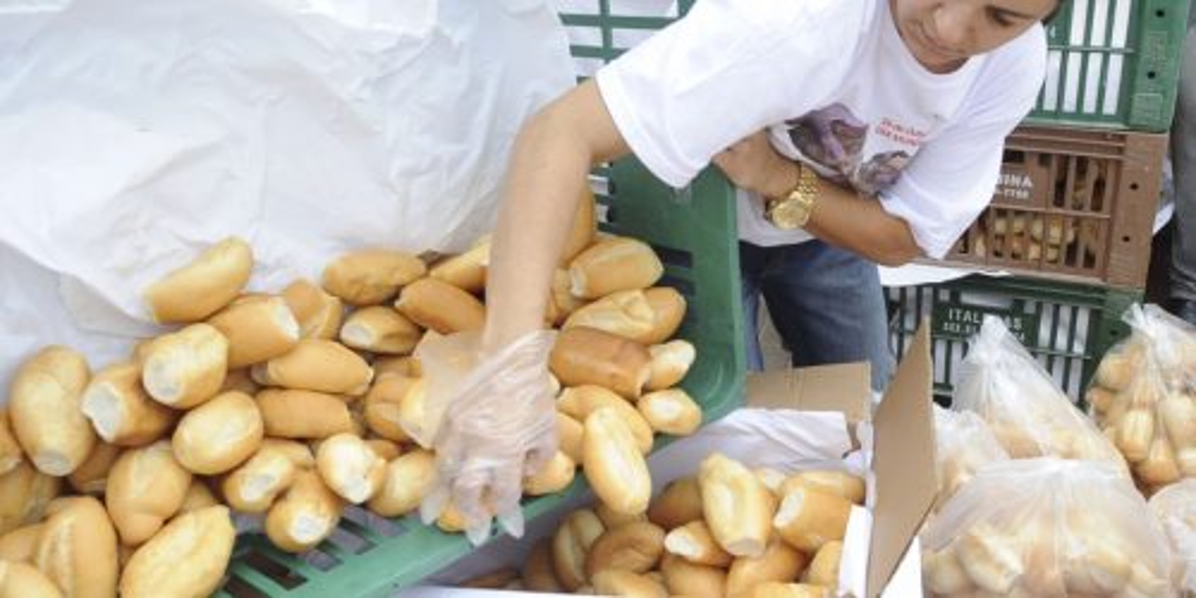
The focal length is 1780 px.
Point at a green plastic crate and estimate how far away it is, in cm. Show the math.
Location: (1027, 316)
Edges: (891, 319), (1127, 328)
Size in the image = √((1127 - 891)² + (328 - 319)²) = 236 px
Physical size ≈ 43.6 cm
Depth = focal length · physical size / size in the image = 1780 · 43.6 / 236 = 328.8 cm
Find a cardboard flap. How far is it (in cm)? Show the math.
Location: (814, 388)
Edges: (747, 388), (871, 391)
Size in the image = √((871 - 747)² + (391 - 388)²) = 124 px
Physical size ≈ 16.5 cm
Depth = focal length · physical size / size in the image = 1780 · 16.5 / 124 = 236.9 cm
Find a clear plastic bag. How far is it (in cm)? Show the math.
Location: (1024, 403)
Edges: (969, 352), (1123, 467)
Size in the image = √((1123 - 969)² + (467 - 352)²) = 192 px
Physical size ≈ 28.7 cm
Depth = focal length · physical size / size in the image = 1780 · 28.7 / 192 = 266.1 cm
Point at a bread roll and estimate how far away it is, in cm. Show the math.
Location: (51, 410)
Edges: (46, 348), (56, 474)
Size in the image = √((56 - 46)² + (474 - 348)²) = 126 px
Physical size ≈ 13.9 cm
Depth = focal length · physical size / size in the image = 1780 · 13.9 / 126 = 196.4 cm
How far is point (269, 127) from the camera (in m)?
2.173
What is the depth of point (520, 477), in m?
1.998
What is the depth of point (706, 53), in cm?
202.4
